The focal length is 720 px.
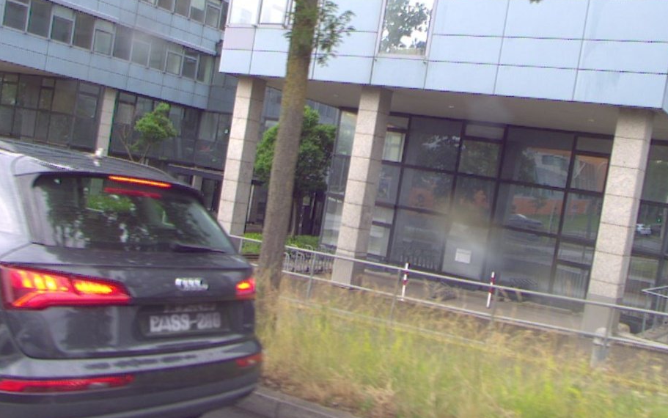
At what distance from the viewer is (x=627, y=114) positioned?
672 inches

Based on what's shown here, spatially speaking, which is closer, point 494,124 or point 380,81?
point 380,81

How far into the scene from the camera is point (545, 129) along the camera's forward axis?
2407cm

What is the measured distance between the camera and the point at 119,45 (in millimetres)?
40004

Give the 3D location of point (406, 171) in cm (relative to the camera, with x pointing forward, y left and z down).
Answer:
(2710, -275, -133)

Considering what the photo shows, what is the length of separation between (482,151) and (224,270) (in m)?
24.5

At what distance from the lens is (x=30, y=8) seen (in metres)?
35.4

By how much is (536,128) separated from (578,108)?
599 cm

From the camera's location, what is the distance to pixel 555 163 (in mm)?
23866

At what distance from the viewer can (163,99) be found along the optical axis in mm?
42839

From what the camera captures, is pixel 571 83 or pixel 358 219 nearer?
pixel 571 83

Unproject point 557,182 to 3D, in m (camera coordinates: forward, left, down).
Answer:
(23.79, -7.42, -0.83)

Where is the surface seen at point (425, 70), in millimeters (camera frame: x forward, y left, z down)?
(19664, -2504, -3632)

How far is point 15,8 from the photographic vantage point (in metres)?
40.5

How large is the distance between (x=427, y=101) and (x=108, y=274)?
1974cm

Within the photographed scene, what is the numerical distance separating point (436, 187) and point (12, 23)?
27.6 m

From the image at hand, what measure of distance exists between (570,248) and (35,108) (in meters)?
29.8

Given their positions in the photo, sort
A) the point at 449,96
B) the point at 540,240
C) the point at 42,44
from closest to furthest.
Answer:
the point at 449,96 → the point at 540,240 → the point at 42,44

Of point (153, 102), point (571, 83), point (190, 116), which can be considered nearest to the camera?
point (571, 83)

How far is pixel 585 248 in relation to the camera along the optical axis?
92.2ft

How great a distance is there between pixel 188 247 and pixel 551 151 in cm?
2186

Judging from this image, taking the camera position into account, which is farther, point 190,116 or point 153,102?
point 190,116

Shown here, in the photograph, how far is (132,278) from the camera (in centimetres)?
336
